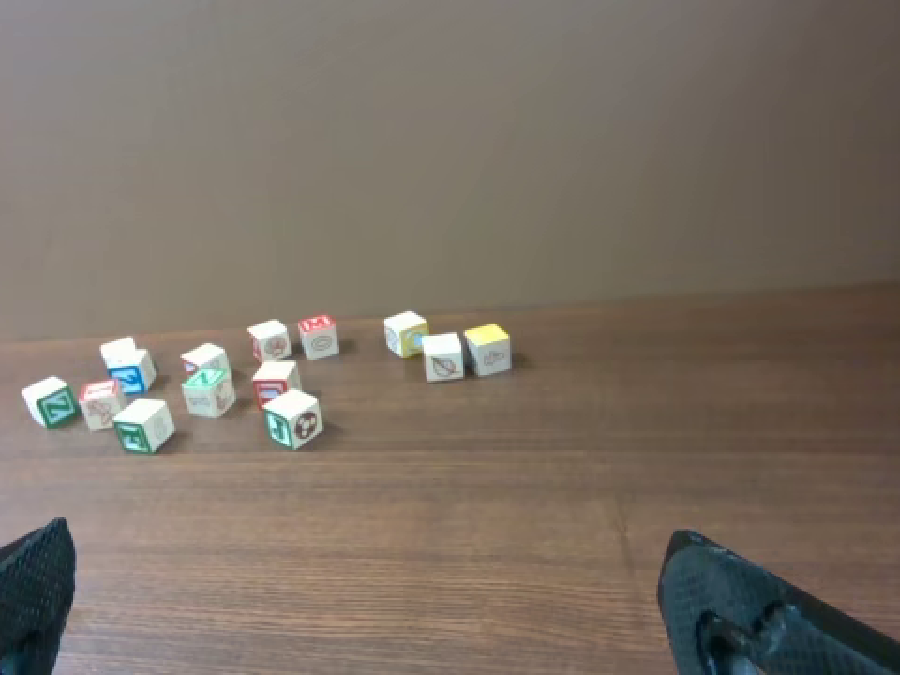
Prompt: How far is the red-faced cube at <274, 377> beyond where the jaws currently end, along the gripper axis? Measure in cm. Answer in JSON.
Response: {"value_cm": 35.9}

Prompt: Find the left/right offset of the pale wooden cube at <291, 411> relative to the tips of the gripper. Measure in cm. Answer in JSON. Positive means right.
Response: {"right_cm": -5.7}

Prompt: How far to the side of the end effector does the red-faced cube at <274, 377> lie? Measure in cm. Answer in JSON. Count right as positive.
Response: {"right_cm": -7.7}

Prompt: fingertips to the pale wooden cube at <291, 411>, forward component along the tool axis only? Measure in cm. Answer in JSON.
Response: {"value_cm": 30.8}

